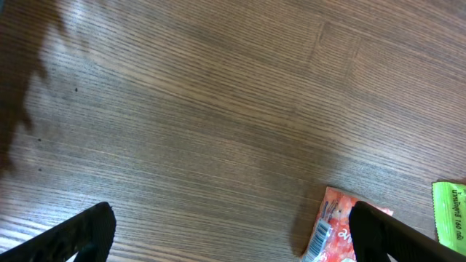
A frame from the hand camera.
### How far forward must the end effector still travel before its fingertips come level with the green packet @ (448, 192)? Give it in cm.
10.6 cm

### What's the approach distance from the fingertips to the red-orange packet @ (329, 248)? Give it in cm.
6.1 cm

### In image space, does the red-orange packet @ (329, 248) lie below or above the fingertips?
below

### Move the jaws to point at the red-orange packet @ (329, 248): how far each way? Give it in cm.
right 8.0 cm / down 10.0 cm

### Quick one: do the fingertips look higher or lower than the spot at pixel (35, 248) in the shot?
higher

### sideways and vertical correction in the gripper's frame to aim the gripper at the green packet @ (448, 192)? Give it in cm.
right 20.7 cm / down 7.9 cm

